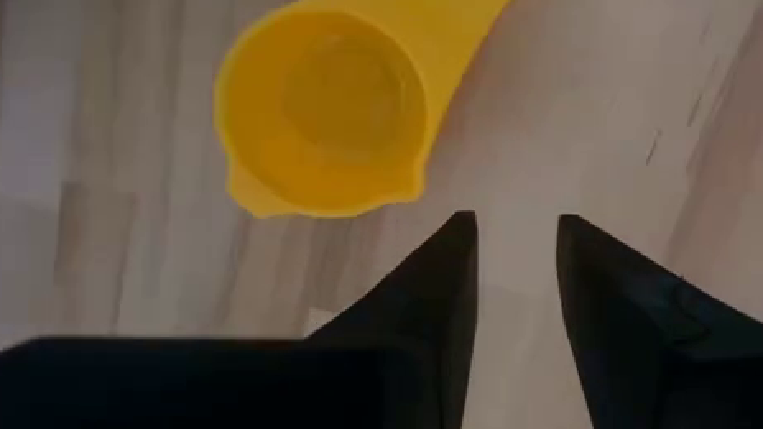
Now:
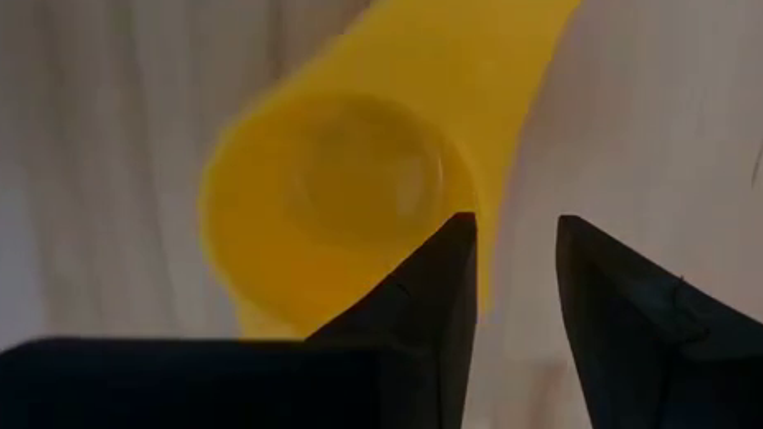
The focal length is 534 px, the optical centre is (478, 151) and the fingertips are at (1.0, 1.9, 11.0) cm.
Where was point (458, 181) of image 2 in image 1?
[416, 103]
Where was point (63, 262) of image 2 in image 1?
[90, 132]
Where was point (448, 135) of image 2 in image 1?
[414, 65]
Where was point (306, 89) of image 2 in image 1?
[317, 7]
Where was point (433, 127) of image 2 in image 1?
[405, 56]
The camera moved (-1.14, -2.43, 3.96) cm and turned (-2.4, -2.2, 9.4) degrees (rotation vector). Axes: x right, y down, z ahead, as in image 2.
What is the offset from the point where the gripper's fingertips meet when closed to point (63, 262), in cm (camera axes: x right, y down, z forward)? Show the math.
Match in image 1: (90, 132)
Lens distortion: small
Corrected for the turn = (90, 132) rotated by (2.4, 2.2, -9.4) degrees = (121, 171)
Parallax in y = 171 − 262 = -91 px
Pixels from centre = 171 − 151 = 20 px
Depth = (focal length × move down − pixels from centre × move ahead) / parallax = (534 × (-2.43) − 20 × 3.96) / (-91) = (-1297.62 − 79.2) / (-91) = -1376.82 / (-91) = 15.1 cm
Right of the camera ≈ -11.9 cm
Down from the camera ≈ 3.2 cm
From the fingertips = (right, down, depth) − fingertips = (-11.9, 3.2, 15.1) − (1.0, 1.9, 11.0) = (-12.9, 1.3, 4.1) cm
If I closed now, would that point be between the fingertips? no
